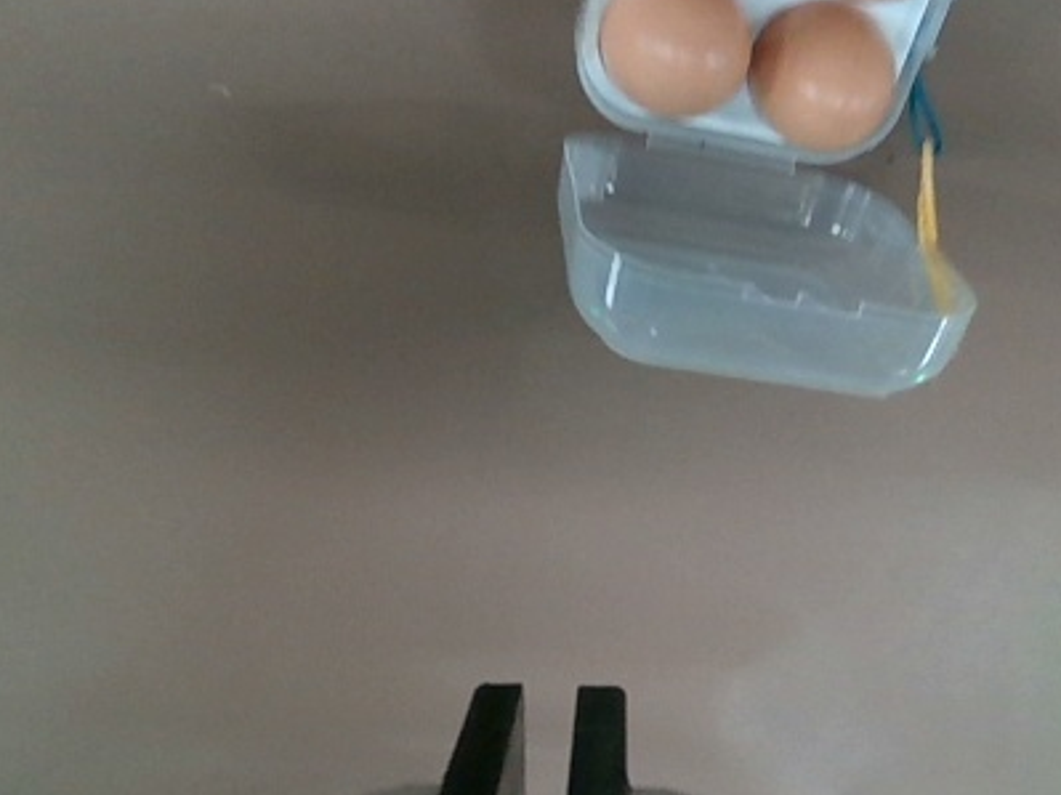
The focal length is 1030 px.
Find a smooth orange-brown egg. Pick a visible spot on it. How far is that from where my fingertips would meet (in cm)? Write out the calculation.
Where the fingertips would meet: pixel (549, 749), depth ≈ 16.4 cm
Smooth orange-brown egg: pixel (823, 75), depth ≈ 28.4 cm
Ahead = object depth - fingertip depth = 28.4 - 16.4 = 12.0 cm
Right of the fingertips ≈ 6.8 cm
Down from the fingertips ≈ -14.1 cm
Total distance = √(ahead² + right² + down²) = √(12.0² + 6.8² + (-14.1)²) = 19.7 cm
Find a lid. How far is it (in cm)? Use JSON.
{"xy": [721, 267], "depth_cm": 26.5}
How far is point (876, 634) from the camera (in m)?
0.525
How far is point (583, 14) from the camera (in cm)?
29.9
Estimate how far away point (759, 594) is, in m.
0.499
